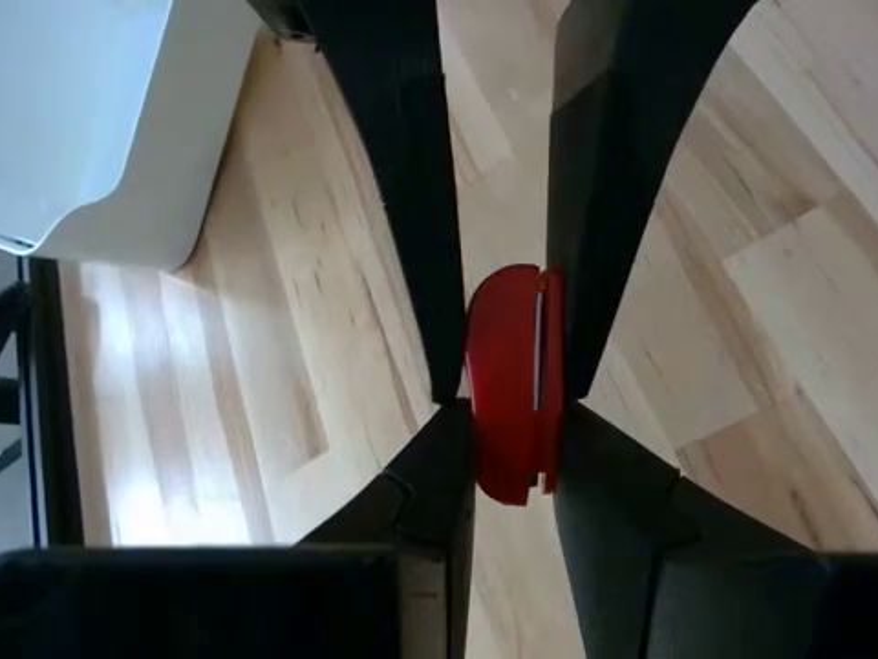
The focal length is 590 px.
Operator: how wide would u say the stapler remover is
Measure in centimetres. Digits only.
Robot: 1.5
Operator: How far does the stapler remover extend at its longest (centimetres)? Digits only.
Robot: 4.0
Operator: How much distance separates the camera from the stapler remover (centimetres)? Digits only.
Robot: 9.5
